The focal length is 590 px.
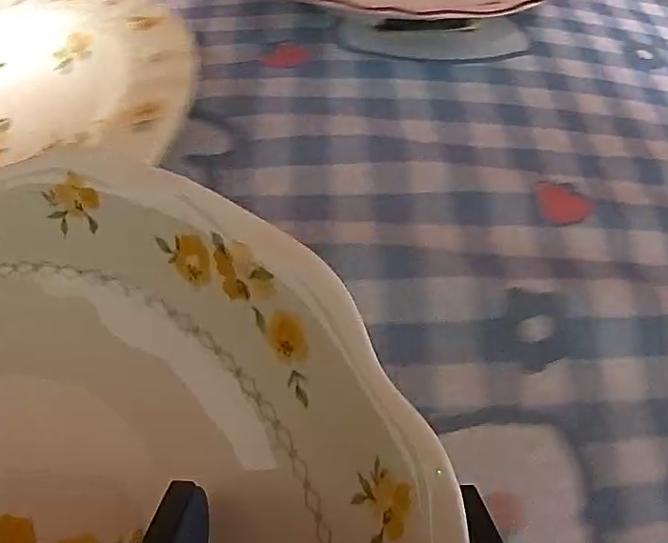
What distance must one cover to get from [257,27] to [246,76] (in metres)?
0.043

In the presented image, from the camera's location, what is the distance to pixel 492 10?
23.5 cm

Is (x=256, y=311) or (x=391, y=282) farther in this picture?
(x=391, y=282)

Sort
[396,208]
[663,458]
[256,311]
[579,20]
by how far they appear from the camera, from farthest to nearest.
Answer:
[579,20]
[396,208]
[663,458]
[256,311]

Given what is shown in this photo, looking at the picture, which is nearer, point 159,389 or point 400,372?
point 159,389

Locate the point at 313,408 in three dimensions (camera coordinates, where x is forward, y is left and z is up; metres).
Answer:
(0.110, 0.004, -0.026)

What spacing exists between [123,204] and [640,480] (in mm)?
166

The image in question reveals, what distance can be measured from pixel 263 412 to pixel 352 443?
23 mm

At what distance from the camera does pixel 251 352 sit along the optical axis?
11.9 cm

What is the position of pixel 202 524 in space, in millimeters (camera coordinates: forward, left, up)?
(107, 26, -50)

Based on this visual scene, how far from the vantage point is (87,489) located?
0.122 metres

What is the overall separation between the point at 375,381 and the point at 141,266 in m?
0.061

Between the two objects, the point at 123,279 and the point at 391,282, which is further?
the point at 391,282

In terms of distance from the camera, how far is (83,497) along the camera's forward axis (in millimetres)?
121

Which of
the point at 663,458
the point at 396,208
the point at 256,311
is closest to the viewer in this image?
the point at 256,311

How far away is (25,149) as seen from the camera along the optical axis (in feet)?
0.727

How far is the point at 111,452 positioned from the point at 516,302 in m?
0.133

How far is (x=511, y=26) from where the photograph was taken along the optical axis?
28.8 cm

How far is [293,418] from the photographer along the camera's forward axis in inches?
4.46

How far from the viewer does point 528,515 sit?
152 mm

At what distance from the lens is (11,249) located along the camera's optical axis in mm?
134

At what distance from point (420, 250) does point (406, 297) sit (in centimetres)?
2.0

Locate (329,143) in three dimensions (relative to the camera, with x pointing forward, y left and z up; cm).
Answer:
(23.1, 0.2, 5.1)
